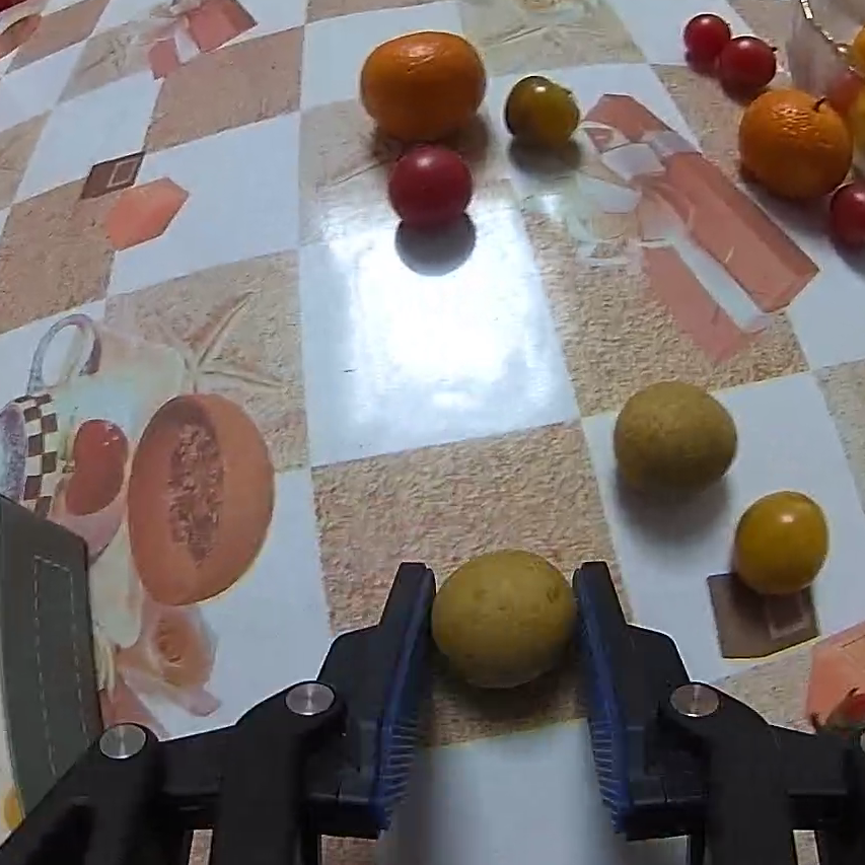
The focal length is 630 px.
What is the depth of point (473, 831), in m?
0.109
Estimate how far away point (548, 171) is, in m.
0.179
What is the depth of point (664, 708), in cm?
7.7
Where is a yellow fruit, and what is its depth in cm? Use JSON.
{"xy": [506, 613], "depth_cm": 10.7}
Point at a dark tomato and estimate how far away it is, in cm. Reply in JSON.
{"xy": [861, 214], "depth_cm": 15.8}
